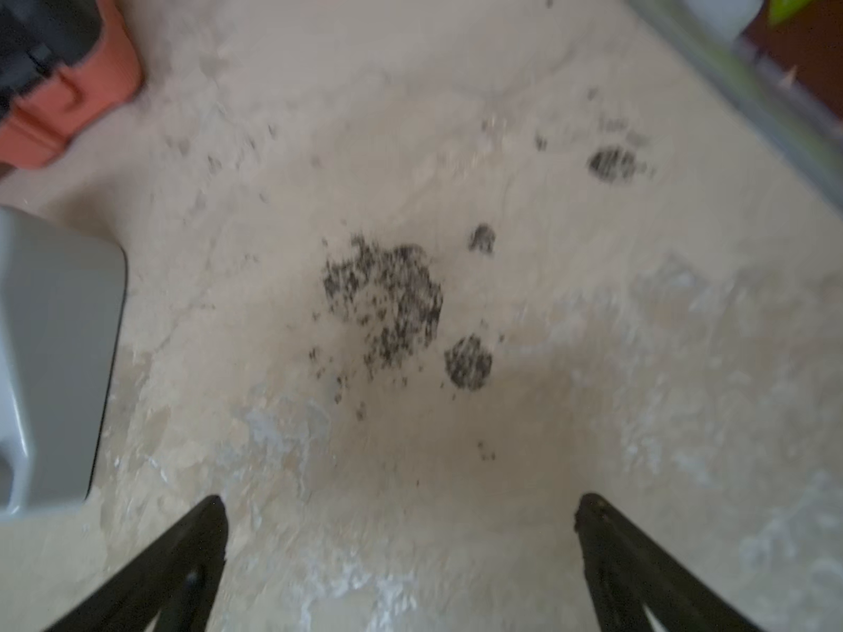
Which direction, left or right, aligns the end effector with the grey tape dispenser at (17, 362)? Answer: In the photo, the grey tape dispenser at (17, 362) is found to the left of the gripper.
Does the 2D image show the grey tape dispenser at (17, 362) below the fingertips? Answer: No.
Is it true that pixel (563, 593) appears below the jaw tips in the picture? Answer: Yes.
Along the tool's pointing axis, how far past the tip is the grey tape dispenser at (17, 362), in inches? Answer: Along where the gripper points, the separation between its tips and the grey tape dispenser at (17, 362) is 1.9 in.
